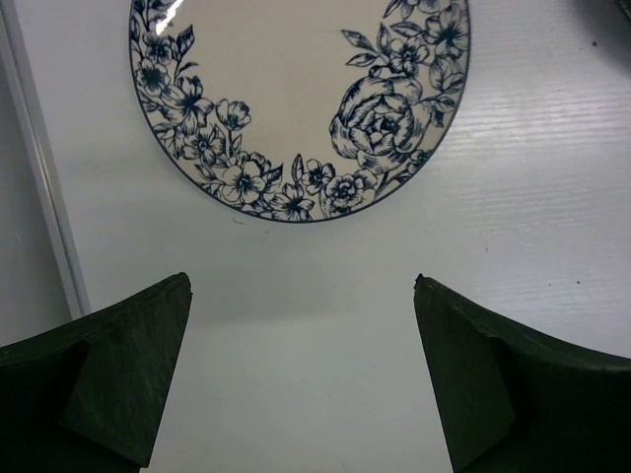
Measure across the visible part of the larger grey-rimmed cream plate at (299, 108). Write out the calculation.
True size: about 20.5 cm
Edge pixels: (143, 110), (455, 110)
Apparent size = 455 - 143 = 312 px
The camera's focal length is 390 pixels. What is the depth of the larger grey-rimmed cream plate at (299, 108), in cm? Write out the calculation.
Distance from the camera = focal length * true size / apparent size = 390 * 20.5 / 312 = 25.6 cm
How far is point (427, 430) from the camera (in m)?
0.321
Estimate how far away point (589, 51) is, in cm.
24.9
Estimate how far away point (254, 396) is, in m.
0.326
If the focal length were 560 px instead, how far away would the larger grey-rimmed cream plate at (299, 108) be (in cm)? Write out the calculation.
Distance from the camera = focal length * true size / apparent size = 560 * 20.5 / 312 = 36.8 cm
